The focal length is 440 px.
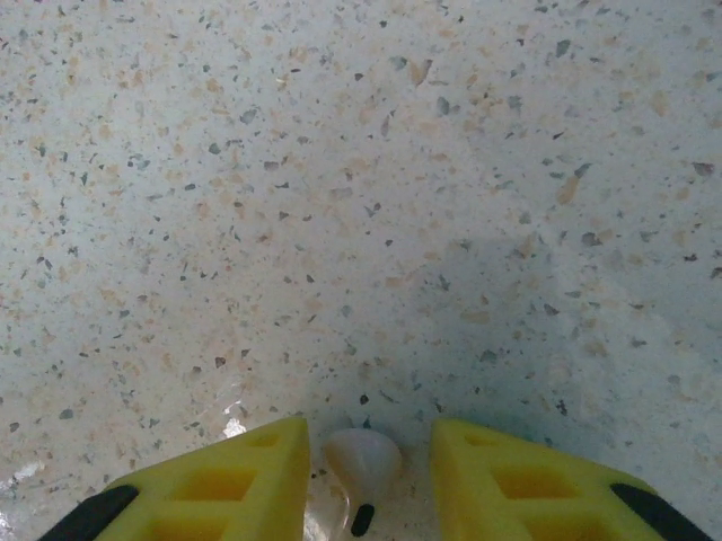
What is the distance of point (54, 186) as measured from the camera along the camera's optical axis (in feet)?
0.400

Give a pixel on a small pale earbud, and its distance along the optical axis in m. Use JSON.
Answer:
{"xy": [363, 460], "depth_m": 0.090}

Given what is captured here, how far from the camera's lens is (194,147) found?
0.364 ft

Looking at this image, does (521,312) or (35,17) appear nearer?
(521,312)

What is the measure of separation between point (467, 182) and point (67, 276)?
108 millimetres

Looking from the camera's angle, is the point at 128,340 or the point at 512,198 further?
the point at 128,340

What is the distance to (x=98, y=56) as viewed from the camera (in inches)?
4.69

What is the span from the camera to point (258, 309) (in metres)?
0.105

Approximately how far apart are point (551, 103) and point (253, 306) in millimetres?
79

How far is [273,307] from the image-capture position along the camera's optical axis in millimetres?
104

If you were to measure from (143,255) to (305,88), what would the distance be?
0.193 feet

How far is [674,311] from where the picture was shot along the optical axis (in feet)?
0.275

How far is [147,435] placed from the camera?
0.368 ft

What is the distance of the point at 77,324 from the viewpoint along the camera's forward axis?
119 mm

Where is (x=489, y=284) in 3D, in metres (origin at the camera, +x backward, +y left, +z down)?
(-0.092, -0.026, 0.002)

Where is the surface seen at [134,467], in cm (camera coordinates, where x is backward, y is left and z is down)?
(-11.3, 5.9, 5.0)

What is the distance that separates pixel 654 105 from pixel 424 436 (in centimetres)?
8.2

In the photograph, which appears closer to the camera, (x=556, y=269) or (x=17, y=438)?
(x=556, y=269)
